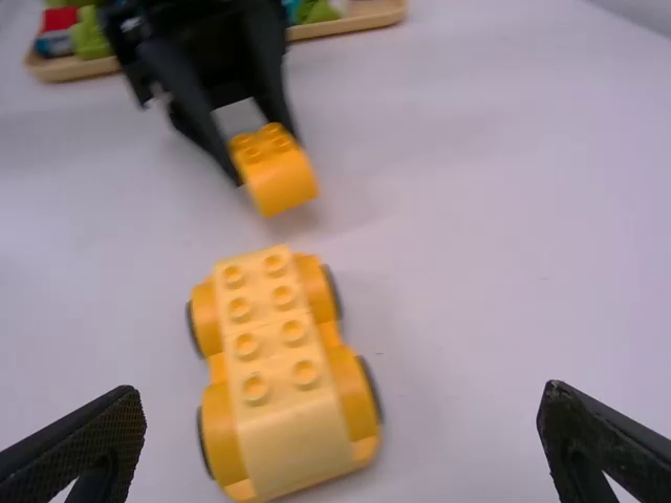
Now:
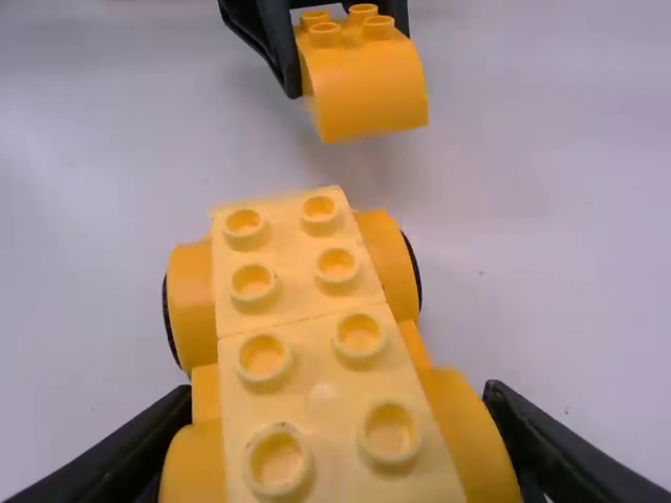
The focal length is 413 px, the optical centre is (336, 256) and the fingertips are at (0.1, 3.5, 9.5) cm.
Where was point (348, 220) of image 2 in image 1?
[290, 267]
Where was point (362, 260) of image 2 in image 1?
[297, 290]
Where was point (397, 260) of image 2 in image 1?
[320, 288]
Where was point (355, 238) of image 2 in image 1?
[294, 277]
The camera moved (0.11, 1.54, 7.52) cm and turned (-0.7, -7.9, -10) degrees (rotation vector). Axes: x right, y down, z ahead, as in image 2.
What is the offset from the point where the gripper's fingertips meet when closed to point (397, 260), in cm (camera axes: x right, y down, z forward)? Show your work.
In image 1: (320, 288)
Lens distortion: small
Without the rotation = (320, 288) rotated by (0.7, 7.9, 10) degrees = (372, 285)
Shift in x = 372 - 397 = -25 px
Pixels from centre = 372 - 336 = 36 px
Depth = (focal length * move right - pixels from centre * move ahead) / shift = (413 * 0.11 - 36 * 7.52) / (-25) = (45.43 - 270.72) / (-25) = -225.29 / (-25) = 9.0 cm
Right of the camera = (x - centre x) * depth / focal length = (397 - 336) * 9.0 / 413 = 1.3 cm
Down from the camera = (y - centre y) * depth / focal length = (260 - 256) * 9.0 / 413 = 0.1 cm
From the fingertips = (right, down, depth) - fingertips = (1.3, 0.1, 9.0) - (0.1, 3.5, 9.5) = (1.2, -3.4, -0.5) cm
Would the fingertips close on that exact spot? no
